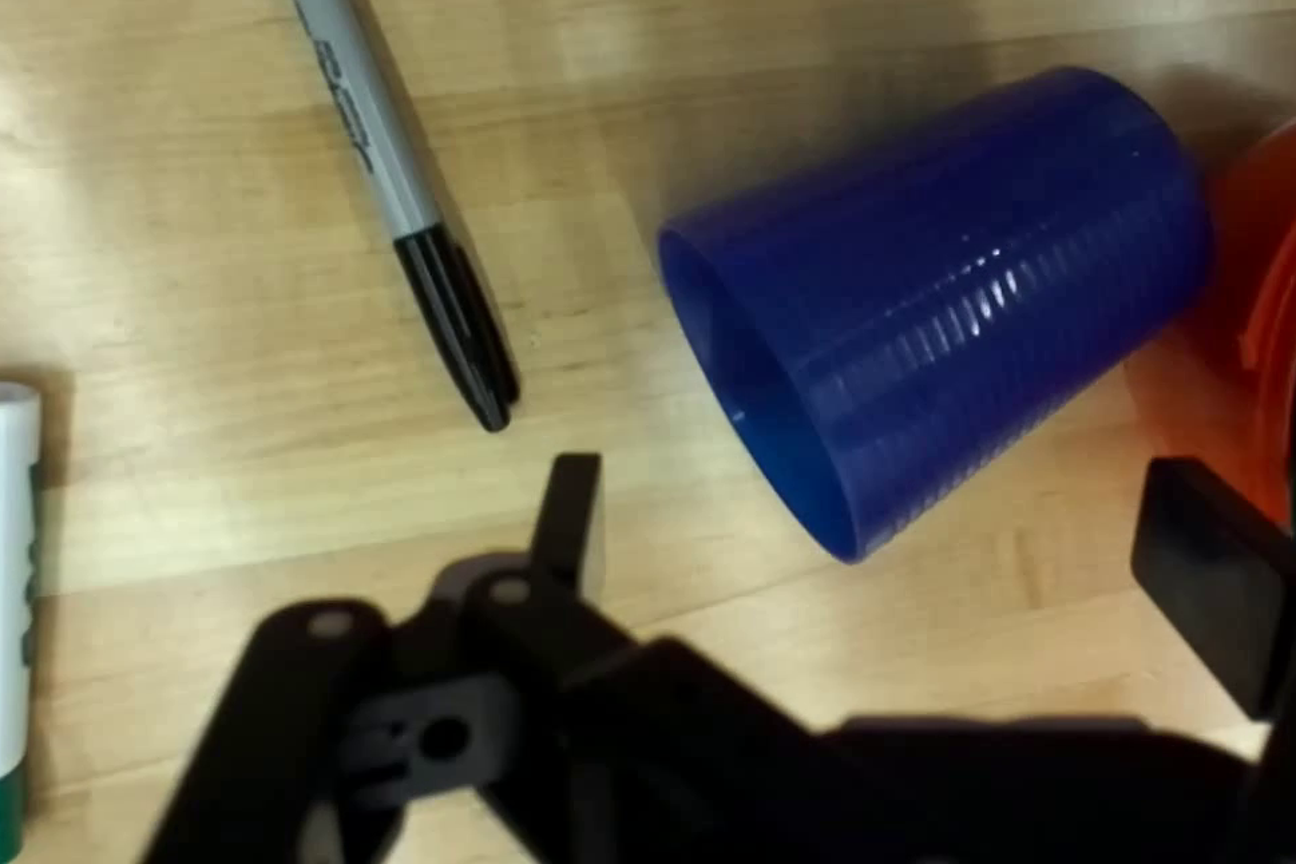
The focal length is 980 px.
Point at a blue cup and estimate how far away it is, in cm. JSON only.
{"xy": [914, 290], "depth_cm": 18.0}
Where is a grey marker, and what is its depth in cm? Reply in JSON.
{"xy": [432, 260], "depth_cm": 22.0}
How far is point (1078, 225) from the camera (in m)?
0.189
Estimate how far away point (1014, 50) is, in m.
0.245
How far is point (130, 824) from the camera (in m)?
0.248
